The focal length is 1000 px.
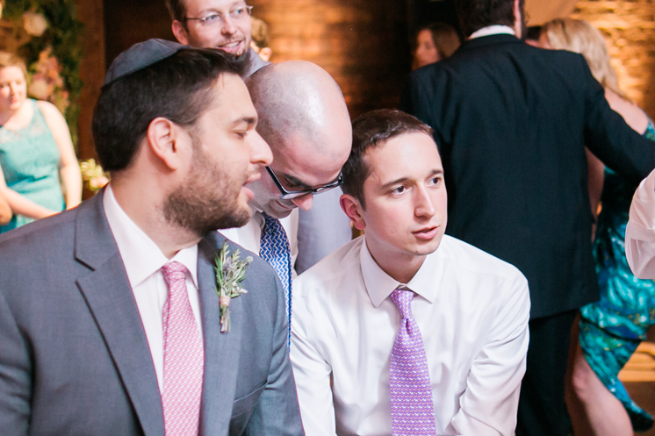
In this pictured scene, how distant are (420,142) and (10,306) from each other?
975 mm

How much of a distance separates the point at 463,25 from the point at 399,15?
6.82 meters

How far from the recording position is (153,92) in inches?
60.5

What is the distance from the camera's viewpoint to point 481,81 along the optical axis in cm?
306

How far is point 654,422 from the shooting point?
463 cm

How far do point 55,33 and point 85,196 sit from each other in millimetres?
1359

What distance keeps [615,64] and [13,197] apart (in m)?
8.16

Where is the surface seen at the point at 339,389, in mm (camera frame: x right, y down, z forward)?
(27, 366, 2130)

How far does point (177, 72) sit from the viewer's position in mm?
1541

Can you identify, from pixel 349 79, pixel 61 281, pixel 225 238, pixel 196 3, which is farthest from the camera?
pixel 349 79

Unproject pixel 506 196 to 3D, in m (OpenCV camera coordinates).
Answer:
(0.55, -0.07, 3.06)

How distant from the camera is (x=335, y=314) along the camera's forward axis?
2.14m

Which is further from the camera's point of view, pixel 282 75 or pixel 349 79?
pixel 349 79

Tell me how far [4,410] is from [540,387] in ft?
6.26

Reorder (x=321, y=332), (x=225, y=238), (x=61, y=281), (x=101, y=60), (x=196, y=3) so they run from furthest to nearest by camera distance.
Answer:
(x=101, y=60)
(x=196, y=3)
(x=321, y=332)
(x=225, y=238)
(x=61, y=281)

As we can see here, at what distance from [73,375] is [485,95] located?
1.91m

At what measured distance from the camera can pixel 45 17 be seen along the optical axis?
23.8 ft

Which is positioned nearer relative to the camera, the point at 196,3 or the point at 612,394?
the point at 196,3

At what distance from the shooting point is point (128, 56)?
1614mm

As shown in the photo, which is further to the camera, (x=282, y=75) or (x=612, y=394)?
(x=612, y=394)

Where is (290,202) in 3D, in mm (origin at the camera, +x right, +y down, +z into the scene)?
(-78, -34, 2153)

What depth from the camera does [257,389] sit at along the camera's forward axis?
1693mm

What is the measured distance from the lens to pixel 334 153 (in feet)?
6.68
